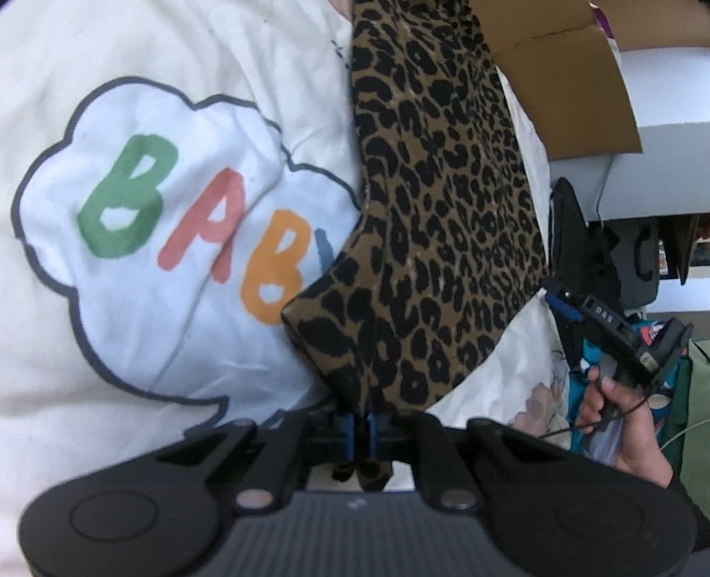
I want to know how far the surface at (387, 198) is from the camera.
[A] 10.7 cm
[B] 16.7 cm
[B]
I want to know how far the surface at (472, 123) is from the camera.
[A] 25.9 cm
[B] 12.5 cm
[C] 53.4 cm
[A]
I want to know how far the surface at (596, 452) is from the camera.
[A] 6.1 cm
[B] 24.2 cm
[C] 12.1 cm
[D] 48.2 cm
[B]
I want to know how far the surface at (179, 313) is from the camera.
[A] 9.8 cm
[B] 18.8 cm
[A]
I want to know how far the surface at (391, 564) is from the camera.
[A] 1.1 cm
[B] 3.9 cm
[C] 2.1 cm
[B]
